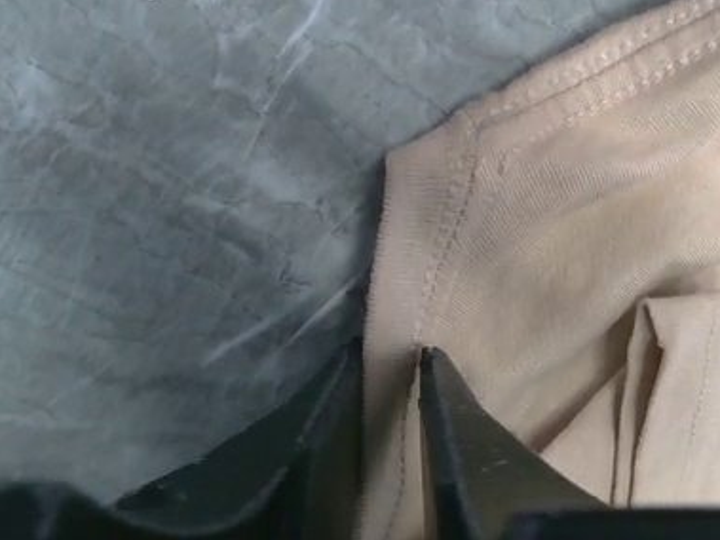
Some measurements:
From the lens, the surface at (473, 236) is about 14.4 centimeters away.
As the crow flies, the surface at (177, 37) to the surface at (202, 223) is 3.2 centimeters.
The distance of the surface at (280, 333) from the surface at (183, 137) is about 4.1 centimeters.
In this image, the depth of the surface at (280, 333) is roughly 14.6 centimeters.
